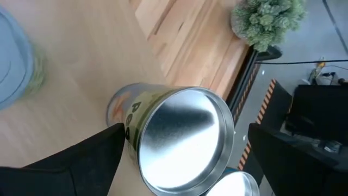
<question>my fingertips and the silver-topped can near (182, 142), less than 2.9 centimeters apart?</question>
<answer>Yes.</answer>
